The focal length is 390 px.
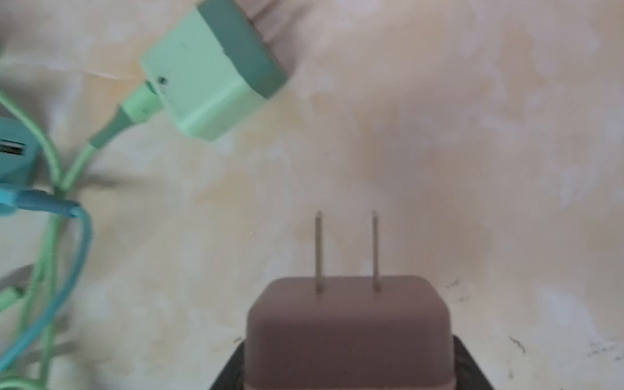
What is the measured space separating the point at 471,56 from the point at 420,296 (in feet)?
0.356

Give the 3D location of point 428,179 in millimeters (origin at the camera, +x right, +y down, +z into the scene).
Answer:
(47, -6, 152)

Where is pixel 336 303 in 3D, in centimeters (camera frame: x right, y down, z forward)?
(0.5, 2.0, 8.2)

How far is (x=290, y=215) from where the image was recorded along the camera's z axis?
16.5cm

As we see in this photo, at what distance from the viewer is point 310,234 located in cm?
16.2

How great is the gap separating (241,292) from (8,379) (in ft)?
0.297

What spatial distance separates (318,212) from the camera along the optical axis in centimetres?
16.2

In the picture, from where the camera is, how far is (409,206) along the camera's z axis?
0.153 metres

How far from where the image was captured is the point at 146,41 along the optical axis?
18.5 cm

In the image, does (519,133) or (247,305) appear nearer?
(519,133)

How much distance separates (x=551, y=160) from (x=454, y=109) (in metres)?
0.041

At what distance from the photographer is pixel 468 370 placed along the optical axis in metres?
0.086

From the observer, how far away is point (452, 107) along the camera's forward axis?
151 millimetres

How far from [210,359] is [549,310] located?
0.132m

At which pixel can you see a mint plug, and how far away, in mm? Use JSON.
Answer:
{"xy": [210, 72], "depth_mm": 147}

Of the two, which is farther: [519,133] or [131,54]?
[131,54]

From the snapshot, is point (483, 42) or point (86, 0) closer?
point (483, 42)

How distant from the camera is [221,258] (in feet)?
0.560
